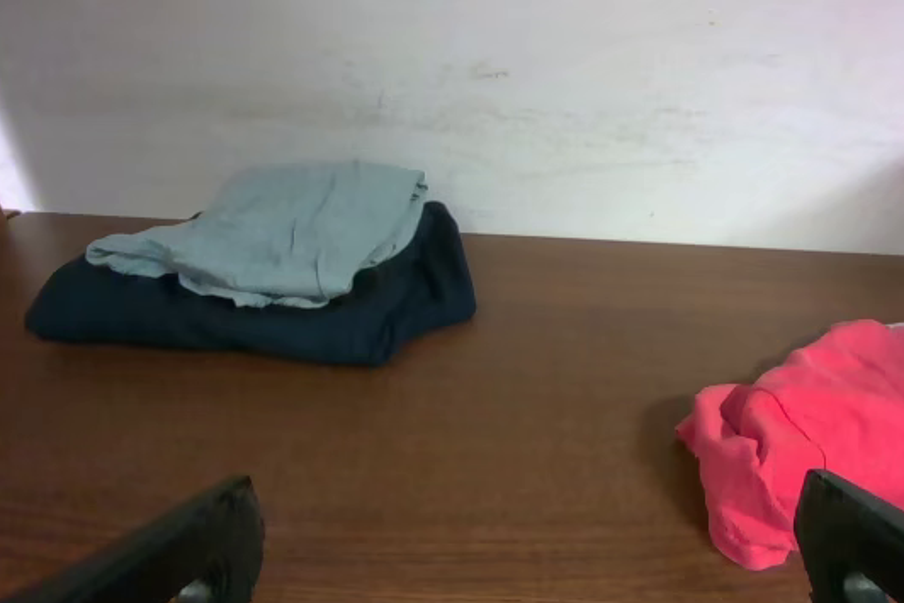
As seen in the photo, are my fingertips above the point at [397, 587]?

yes

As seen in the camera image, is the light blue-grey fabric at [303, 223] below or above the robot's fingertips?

above

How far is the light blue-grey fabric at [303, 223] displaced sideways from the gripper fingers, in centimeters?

left by 18.0 cm

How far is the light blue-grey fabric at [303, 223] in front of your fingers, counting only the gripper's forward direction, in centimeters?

about 34.6 cm

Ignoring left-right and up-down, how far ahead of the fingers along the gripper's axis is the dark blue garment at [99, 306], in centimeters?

about 28.3 cm

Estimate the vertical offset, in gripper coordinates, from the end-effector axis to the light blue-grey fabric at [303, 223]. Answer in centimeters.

down by 5.9 cm

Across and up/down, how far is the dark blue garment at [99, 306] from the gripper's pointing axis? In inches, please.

left by 12.3 in, down by 4.0 in

